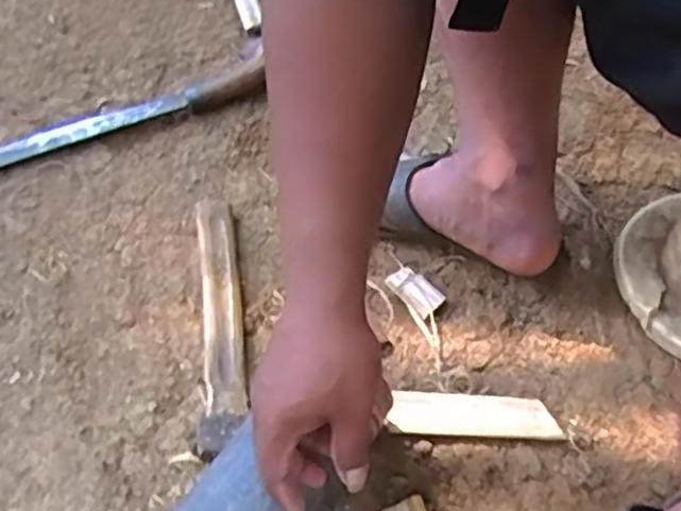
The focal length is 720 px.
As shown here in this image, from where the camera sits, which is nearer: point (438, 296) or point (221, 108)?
point (438, 296)

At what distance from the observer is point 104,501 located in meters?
0.589

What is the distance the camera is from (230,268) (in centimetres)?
70.8

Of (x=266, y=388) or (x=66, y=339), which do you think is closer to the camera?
(x=266, y=388)

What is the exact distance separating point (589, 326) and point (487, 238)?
13.1 centimetres

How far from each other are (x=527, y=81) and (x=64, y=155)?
1.740 feet

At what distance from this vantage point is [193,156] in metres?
0.811

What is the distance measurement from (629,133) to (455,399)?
15.59 inches

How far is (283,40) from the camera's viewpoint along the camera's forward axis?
37.8cm

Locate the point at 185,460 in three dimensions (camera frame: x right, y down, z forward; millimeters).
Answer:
(-130, 172, 605)

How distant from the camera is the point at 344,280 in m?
0.430

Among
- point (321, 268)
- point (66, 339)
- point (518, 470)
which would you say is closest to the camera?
point (321, 268)

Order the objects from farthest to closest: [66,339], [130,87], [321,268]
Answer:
[130,87] > [66,339] > [321,268]

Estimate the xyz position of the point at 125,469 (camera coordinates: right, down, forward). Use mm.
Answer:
(-179, 178, 604)

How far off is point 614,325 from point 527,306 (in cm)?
8.0

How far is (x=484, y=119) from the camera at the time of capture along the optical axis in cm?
60.0

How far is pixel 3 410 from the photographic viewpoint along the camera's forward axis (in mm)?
640

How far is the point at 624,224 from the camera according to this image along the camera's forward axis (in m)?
0.735

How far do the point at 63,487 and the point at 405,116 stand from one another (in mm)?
418

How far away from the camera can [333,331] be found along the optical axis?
42.9 centimetres

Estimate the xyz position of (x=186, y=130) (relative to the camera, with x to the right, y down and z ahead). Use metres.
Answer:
(-0.179, -0.146, 0.838)

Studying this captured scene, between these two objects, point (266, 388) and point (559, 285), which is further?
point (559, 285)

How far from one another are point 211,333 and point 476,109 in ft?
1.006
